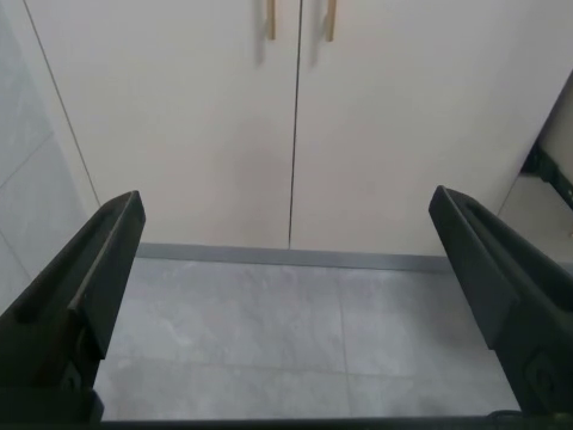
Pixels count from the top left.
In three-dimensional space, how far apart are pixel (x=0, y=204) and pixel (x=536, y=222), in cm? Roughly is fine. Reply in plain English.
Taking depth into account, pixel (x=0, y=204) and pixel (x=536, y=222) are 97 cm apart.
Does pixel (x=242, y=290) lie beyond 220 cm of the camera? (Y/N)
N.
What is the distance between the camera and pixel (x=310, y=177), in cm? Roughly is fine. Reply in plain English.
The image puts pixel (x=310, y=177) at a depth of 74 cm.
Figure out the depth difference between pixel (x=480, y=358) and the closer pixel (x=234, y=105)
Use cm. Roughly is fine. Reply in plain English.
Relative to the camera, pixel (x=480, y=358) is deeper than pixel (x=234, y=105) by 18 cm.
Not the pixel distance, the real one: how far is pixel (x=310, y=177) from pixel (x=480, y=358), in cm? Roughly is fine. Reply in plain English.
In the real scene, pixel (x=310, y=177) and pixel (x=480, y=358) are separated by 52 cm, point to point.
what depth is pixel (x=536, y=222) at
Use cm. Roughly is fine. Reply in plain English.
The depth of pixel (x=536, y=222) is 81 cm.
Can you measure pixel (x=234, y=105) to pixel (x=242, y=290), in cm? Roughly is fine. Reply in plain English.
Pixel (x=234, y=105) and pixel (x=242, y=290) are 47 cm apart.
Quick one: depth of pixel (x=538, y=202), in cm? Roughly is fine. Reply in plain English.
From the lens, pixel (x=538, y=202) is about 77 cm away.
